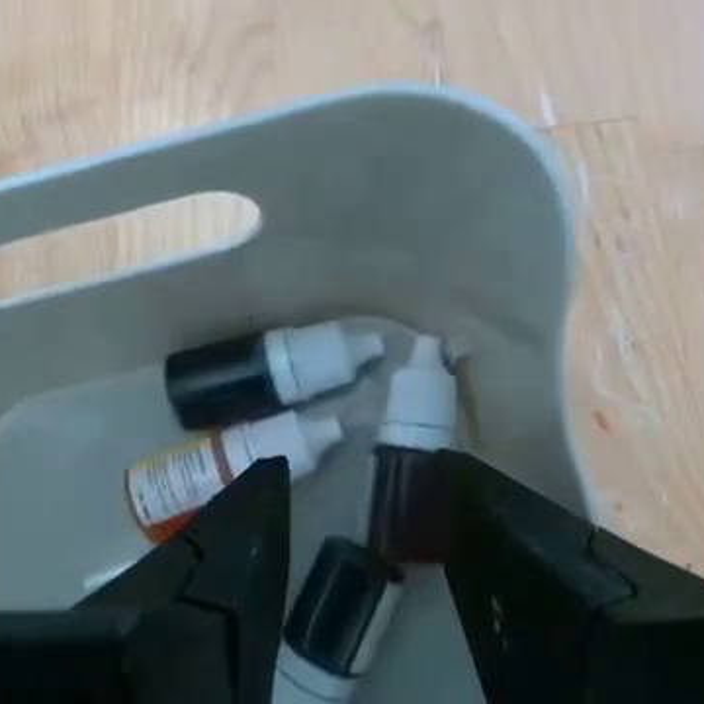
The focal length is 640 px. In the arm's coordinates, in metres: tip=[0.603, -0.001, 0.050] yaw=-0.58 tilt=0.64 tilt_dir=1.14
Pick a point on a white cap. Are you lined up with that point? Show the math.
White cap: pixel (419, 407)
Where the gripper would land, going straight down: (359, 483)
Gap right in the image ≈ 0.013 m
Gap up in the image ≈ 0.015 m
Image right, in the arm's axes = (cos(yaw), sin(yaw)) = (cos(-0.58), sin(-0.58)) = (0.836, -0.548)
Image up, in the arm's axes = (-sin(yaw), cos(yaw)) = (0.548, 0.836)
Move = gap right · image right + gap up · image up = 0.013 · (0.836, -0.548) + 0.015 · (0.548, 0.836) = (0.019, 0.005) m
Goal = tip + move = (0.603, -0.001) + (0.019, 0.005) = (0.622, 0.004) m
Distance to move = √(0.019² + 0.005²) = 0.01965 m
Lined up (within 0.02 m)? 0.01965 < 0.02, so yes
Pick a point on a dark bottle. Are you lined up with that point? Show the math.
Dark bottle: pixel (333, 607)
Where the gripper would land, going straight down: (359, 483)
Gap right in the image ≈ -0.006 m
Gap up in the image ≈ -0.024 m
Image right, in the arm's axes = (cos(yaw), sin(yaw)) = (cos(-0.58), sin(-0.58)) = (0.836, -0.548)
Image up, in the arm's axes = (-sin(yaw), cos(yaw)) = (0.548, 0.836)
Move = gap right · image right + gap up · image up = -0.006 · (0.836, -0.548) + (-0.024) · (0.548, 0.836) = (-0.018, -0.017) m
Goal = tip + move = (0.603, -0.001) + (-0.018, -0.017) = (0.585, -0.018) m
Distance to move = √((-0.018)² + (-0.017)²) = 0.025 m
Lined up (within 0.02 m)? 0.025 ≥ 0.02, so no
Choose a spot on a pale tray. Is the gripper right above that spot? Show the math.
Pale tray: pixel (489, 233)
Where the gripper would land, going straight down: (359, 483)
Gap right in the image ≈ 0.023 m
Gap up in the image ≈ 0.036 m
Image right, in the arm's axes = (cos(yaw), sin(yaw)) = (cos(-0.58), sin(-0.58)) = (0.836, -0.548)
Image up, in the arm's axes = (-sin(yaw), cos(yaw)) = (0.548, 0.836)
Move = gap right · image right + gap up · image up = 0.023 · (0.836, -0.548) + 0.036 · (0.548, 0.836) = (0.039, 0.017) m
Goal = tip + move = (0.603, -0.001) + (0.039, 0.017) = (0.642, 0.016) m
Distance to move = √(0.039² + 0.017²) = 0.043 m
Lined up (within 0.02 m)? 0.043 ≥ 0.02, so no
